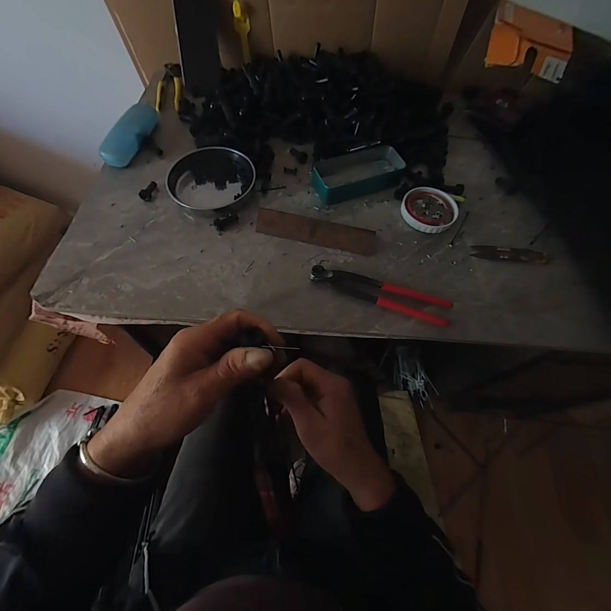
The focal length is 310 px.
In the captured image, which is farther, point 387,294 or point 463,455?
point 463,455

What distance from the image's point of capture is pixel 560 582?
3.798 ft

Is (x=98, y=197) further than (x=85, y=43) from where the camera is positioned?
No

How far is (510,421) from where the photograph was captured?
1162 millimetres

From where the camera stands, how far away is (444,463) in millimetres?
1133

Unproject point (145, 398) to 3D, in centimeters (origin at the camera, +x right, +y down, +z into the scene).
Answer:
(-10.8, 6.3, 20.9)

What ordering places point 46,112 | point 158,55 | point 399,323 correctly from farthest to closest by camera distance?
point 46,112 → point 158,55 → point 399,323

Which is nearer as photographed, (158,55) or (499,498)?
(158,55)

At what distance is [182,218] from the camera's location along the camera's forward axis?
502mm

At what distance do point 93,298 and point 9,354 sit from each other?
2.890 ft

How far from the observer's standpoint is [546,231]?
0.516 m

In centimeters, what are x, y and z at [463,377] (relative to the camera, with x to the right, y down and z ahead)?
(48.2, 22.1, 94.6)

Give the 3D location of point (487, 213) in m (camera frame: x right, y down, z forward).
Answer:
(0.319, -0.160, 0.541)

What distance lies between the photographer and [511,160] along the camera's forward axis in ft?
1.978

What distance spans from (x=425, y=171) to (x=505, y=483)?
1.312 m

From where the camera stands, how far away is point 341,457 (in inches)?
10.50

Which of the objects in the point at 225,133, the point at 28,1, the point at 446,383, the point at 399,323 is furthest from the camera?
the point at 28,1

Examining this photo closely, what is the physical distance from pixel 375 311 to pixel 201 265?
0.858 ft

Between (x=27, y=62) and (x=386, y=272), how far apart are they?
5.565 ft

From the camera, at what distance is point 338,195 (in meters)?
0.514

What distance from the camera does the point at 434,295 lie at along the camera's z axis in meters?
0.450

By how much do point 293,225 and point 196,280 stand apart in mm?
167

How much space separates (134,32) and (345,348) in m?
1.020
